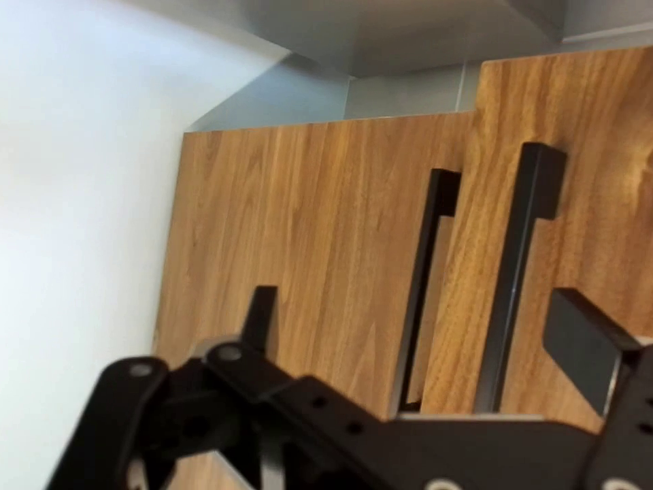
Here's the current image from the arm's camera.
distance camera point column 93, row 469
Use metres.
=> Around 0.080 m.
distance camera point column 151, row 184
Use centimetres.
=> Around 79.8 cm.
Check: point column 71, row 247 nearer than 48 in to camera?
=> Yes.
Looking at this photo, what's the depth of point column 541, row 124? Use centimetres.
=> Around 34.7 cm.
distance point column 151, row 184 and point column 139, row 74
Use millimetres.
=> Around 168 mm.
